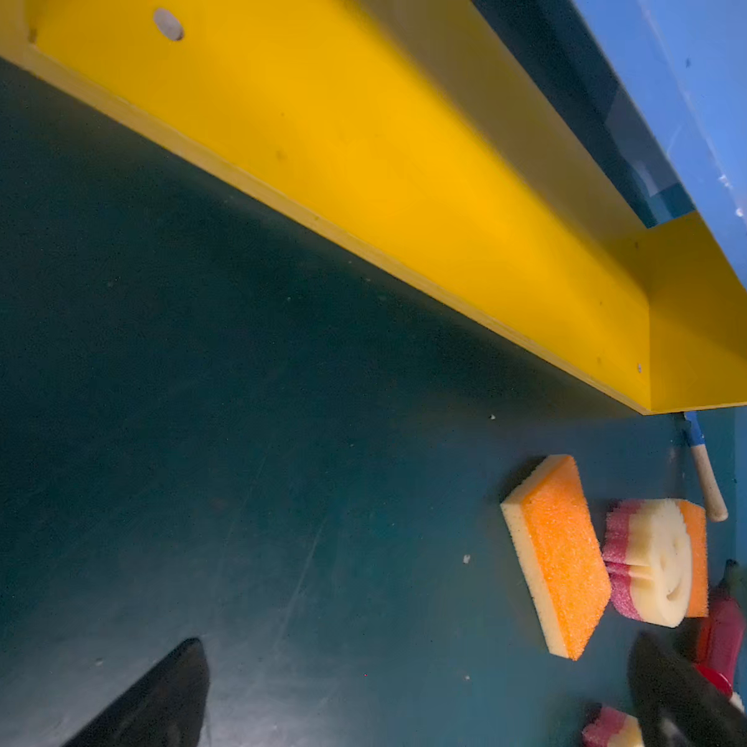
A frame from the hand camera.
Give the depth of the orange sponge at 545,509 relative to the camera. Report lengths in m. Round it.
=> 0.28 m
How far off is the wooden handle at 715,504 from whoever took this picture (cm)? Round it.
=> 51 cm
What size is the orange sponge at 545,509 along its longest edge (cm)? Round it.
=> 12 cm
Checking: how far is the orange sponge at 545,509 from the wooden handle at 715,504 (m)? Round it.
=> 0.36 m
